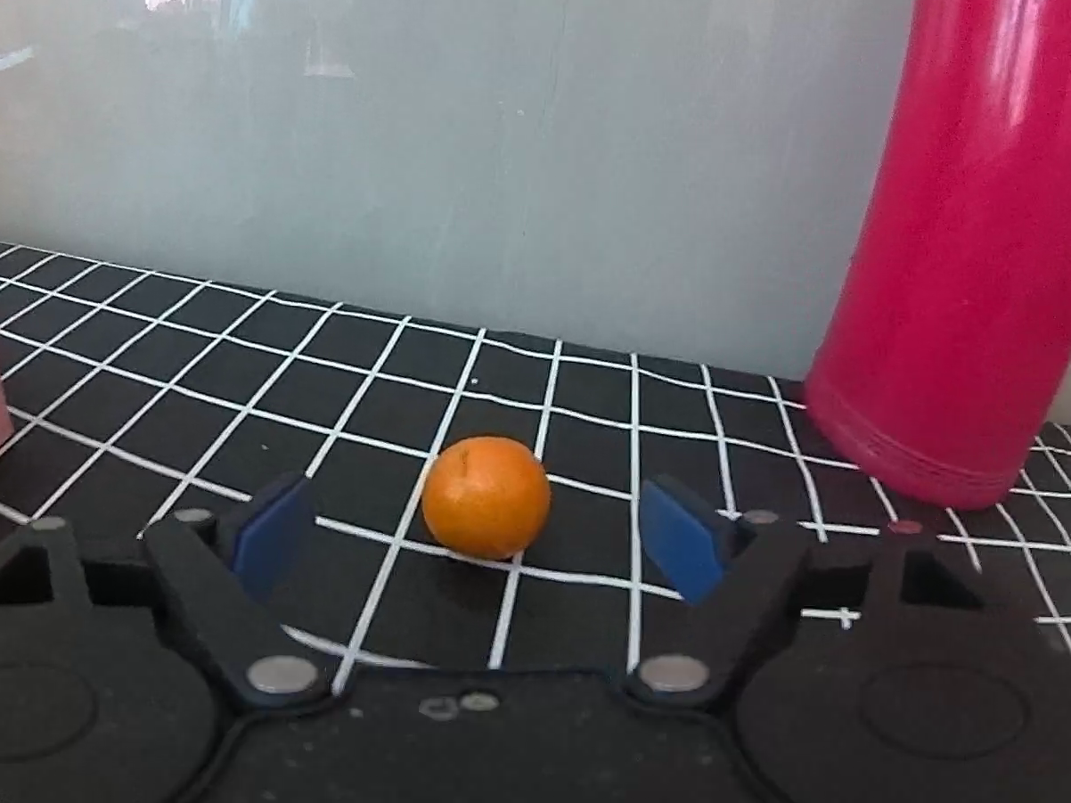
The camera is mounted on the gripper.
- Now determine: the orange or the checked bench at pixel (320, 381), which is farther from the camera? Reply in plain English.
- The checked bench is farther.
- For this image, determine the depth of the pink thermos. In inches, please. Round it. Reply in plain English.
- Close to 8 in.
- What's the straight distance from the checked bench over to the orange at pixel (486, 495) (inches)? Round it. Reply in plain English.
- roughly 5 in
